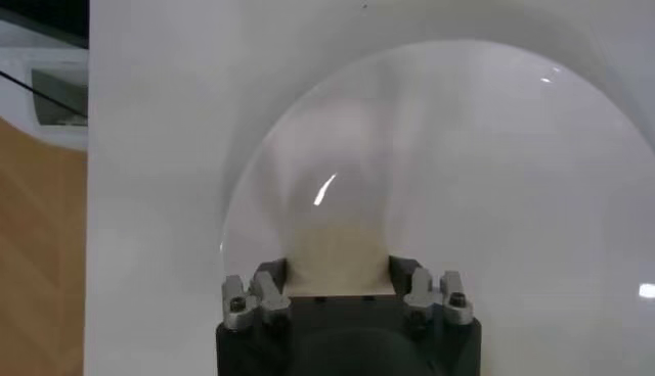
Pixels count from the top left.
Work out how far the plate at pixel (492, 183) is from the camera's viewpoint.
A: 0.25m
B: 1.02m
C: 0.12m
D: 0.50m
A

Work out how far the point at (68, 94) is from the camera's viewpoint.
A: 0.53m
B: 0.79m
B

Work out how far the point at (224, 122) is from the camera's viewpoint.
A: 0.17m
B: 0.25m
B

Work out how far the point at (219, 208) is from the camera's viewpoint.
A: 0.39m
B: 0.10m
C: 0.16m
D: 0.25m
D

